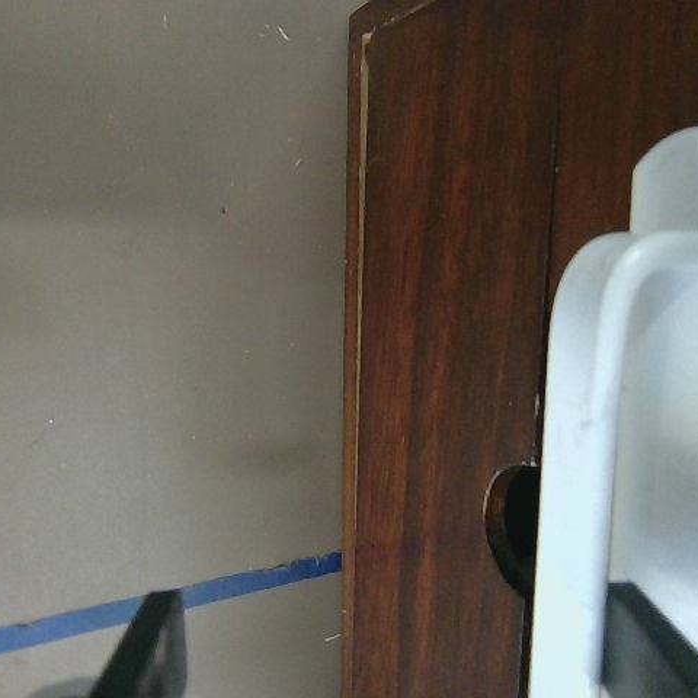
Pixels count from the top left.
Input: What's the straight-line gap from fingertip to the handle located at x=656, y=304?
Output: 9.0 cm
